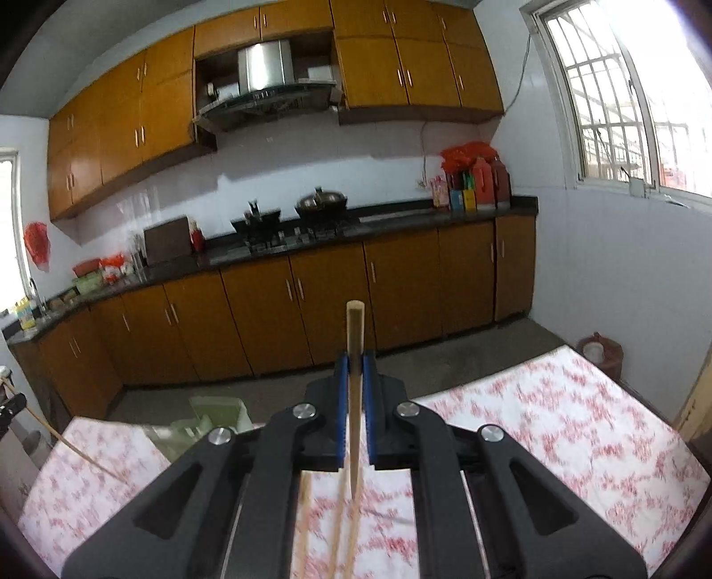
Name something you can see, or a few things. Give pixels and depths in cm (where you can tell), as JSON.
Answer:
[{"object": "green holder", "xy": [218, 417], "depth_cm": 27.0}, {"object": "thin stick", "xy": [66, 442]}, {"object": "tablecloth", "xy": [556, 414], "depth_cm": 31.4}]

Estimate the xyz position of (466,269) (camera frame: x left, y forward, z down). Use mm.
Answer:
(-637, 1470, -123)

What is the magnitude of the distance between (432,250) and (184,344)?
4.950ft

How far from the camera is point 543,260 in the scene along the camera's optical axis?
1.456 meters

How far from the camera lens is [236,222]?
1392 millimetres

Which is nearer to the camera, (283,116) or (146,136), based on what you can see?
(146,136)

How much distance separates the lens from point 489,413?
0.366 m

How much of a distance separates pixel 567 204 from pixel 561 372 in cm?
127.2

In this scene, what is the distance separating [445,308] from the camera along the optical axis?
1.535 m

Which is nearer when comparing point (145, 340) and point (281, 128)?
point (145, 340)

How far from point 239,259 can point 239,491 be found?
1343 mm

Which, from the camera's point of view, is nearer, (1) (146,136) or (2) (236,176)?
(1) (146,136)

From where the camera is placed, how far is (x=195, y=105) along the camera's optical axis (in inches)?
44.38

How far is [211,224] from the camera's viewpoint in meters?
1.694

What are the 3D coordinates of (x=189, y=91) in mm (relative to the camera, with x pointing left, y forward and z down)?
(984, 1073, -1180)

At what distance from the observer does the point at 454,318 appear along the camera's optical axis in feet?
5.146

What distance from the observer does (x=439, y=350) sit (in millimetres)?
1560

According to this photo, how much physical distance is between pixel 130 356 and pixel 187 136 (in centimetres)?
143.2
